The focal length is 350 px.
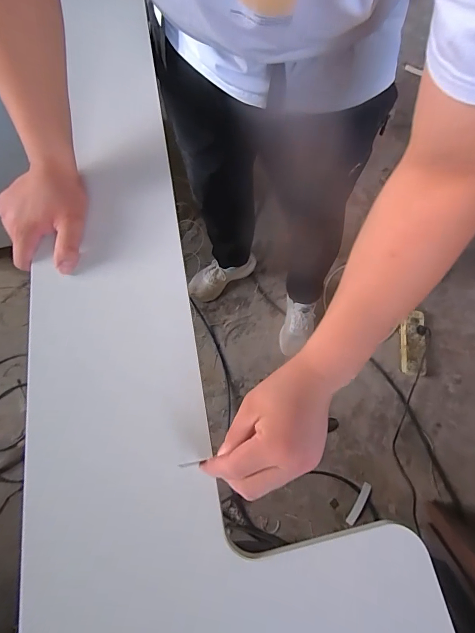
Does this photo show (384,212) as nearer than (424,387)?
Yes

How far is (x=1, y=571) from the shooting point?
1166 mm

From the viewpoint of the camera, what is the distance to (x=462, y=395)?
1.19 m

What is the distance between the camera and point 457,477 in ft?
3.68

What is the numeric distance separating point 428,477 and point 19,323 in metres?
1.49

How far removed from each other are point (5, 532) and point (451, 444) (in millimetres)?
1415

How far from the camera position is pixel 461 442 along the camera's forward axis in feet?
3.77

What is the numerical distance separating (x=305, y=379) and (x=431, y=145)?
0.24 metres

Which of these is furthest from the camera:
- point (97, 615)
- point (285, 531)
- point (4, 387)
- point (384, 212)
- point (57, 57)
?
point (4, 387)

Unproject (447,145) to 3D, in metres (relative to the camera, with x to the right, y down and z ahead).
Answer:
(0.185, -0.151, 0.285)

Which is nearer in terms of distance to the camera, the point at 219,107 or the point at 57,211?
the point at 57,211

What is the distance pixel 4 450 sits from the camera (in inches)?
47.42

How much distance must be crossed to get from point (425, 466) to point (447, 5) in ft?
4.08

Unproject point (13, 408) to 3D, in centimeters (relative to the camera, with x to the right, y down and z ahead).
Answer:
(-73.8, 29.4, 124.6)

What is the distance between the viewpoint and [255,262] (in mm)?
1319

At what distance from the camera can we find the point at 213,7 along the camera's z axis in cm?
27.2

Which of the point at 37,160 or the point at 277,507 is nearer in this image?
the point at 37,160

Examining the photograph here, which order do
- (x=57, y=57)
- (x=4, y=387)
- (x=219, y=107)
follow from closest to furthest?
(x=57, y=57), (x=219, y=107), (x=4, y=387)

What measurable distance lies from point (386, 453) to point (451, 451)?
218 mm

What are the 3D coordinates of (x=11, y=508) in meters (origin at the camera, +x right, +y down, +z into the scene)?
(-0.696, 0.585, 1.199)

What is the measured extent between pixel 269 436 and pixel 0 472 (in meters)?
1.21

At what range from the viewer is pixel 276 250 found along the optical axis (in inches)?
51.98

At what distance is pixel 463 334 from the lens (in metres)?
1.22
